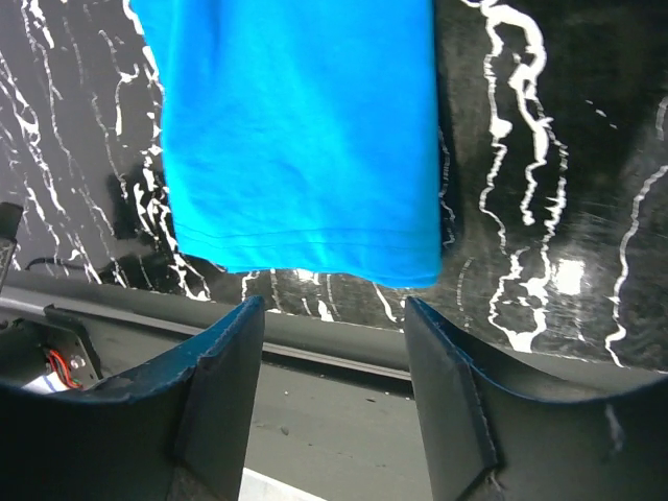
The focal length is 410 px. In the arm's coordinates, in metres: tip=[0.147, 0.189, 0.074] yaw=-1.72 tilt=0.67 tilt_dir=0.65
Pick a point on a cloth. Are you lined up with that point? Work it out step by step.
Cloth: at (300, 125)
Where the gripper would land if lowered straight down: (385, 261)
Gap right in the picture ≈ -0.045 m
Gap up in the picture ≈ 0.056 m
Picture right, in the arm's axes = (cos(yaw), sin(yaw)) = (cos(-1.72), sin(-1.72)) = (-0.149, -0.989)
Picture up, in the arm's axes = (-sin(yaw), cos(yaw)) = (0.989, -0.149)
Move = gap right · picture right + gap up · picture up = -0.045 · (-0.149, -0.989) + 0.056 · (0.989, -0.149) = (0.062, 0.036) m
Goal = tip + move = (0.147, 0.189) + (0.062, 0.036) = (0.209, 0.225) m
Distance to move = √(0.062² + 0.036²) = 0.072 m
Lined up (within 0.02 m)? 0.072 ≥ 0.02, so no
